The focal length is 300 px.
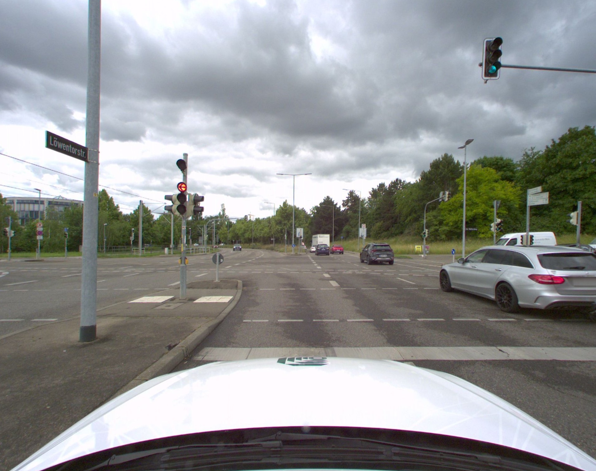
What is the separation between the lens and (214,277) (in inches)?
536

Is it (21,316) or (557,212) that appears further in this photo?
(557,212)

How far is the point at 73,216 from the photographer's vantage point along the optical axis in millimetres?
58039

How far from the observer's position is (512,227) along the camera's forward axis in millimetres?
45090

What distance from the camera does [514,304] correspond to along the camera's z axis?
638cm

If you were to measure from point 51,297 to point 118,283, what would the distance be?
3.00 metres

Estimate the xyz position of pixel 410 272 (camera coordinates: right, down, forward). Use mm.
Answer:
(5709, 1888, 15360)

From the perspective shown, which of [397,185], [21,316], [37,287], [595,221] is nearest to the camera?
[21,316]

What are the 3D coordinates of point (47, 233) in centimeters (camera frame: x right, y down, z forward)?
(-3773, -22, 4574)

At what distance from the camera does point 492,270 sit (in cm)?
712

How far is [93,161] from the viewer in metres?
4.43

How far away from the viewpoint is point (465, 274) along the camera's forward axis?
8.20m

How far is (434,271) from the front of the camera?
16.3m

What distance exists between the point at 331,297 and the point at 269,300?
69.0 inches

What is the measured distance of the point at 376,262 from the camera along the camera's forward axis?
72.7 ft

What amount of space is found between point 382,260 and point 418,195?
1470 inches

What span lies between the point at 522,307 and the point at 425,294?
2.88 m

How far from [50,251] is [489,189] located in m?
65.6

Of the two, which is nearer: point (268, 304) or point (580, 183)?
point (268, 304)

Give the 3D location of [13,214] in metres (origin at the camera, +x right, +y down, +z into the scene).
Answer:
(-52.98, -3.88, 56.56)

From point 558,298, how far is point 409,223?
64432mm

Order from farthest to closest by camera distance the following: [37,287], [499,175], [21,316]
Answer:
1. [499,175]
2. [37,287]
3. [21,316]

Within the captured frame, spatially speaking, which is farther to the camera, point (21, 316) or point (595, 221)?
point (595, 221)
